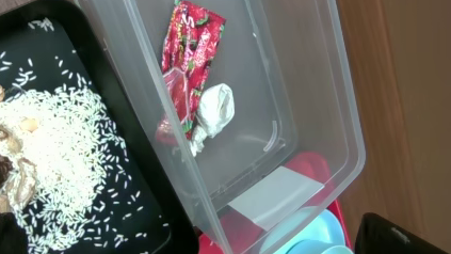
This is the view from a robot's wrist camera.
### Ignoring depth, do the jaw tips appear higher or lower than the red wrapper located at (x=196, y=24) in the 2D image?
lower

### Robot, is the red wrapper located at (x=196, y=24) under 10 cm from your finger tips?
no

